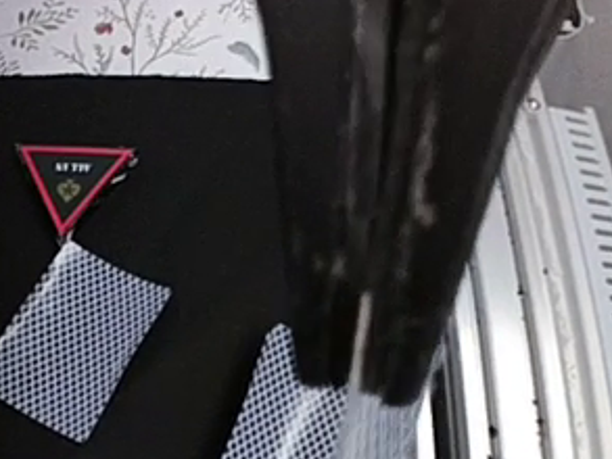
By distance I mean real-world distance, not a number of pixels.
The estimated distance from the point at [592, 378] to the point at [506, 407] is six centimetres.
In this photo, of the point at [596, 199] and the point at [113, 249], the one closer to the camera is the point at [113, 249].
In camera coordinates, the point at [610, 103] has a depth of forty-eight centimetres.
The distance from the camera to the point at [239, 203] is thirty-seven centimetres.
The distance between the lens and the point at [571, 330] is thirty-seven centimetres.
